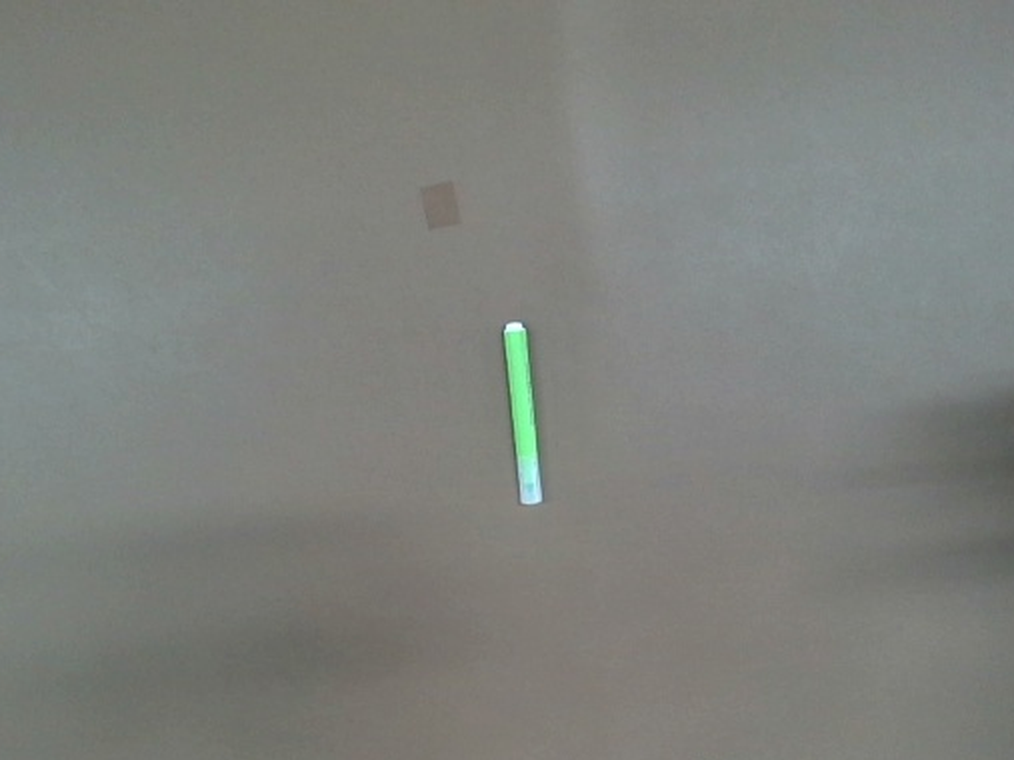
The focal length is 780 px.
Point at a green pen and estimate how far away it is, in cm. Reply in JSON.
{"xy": [515, 335], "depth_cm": 55.7}
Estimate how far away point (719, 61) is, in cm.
52.9
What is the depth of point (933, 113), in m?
0.534
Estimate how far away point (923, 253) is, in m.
0.550
